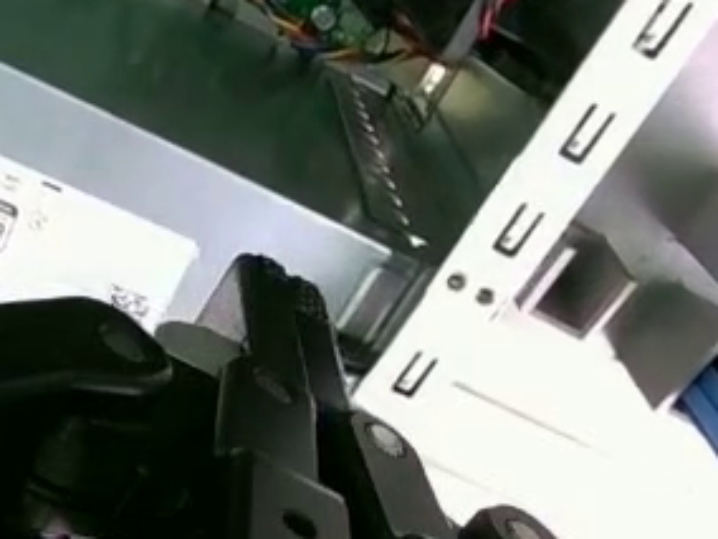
**Question:** What depth does the camera see point (x=274, y=342) at, in centimeters? Digits only.
**Answer:** 13.5

**Question:** Which one's nearer, point (x=484, y=375) or point (x=605, y=153)?
**Answer:** point (x=605, y=153)

**Question:** depth from camera for point (x=132, y=218)
[centimeters] Digits only.
**Answer:** 21.2

**Question:** How far does point (x=175, y=97) lie from the point of view of this shot, in centimeters? Digits only.
**Answer:** 23.6

**Question:** At what distance from the camera does point (x=188, y=236) appear, in centimeters? Digits only.
**Answer:** 21.5

**Question:** For the log: distance between point (x=175, y=97) and point (x=605, y=153), in centimeters? Digits only.
**Answer:** 9.7

**Question:** please estimate depth for point (x=74, y=315)
[centimeters] Digits only.
**Answer:** 11.1

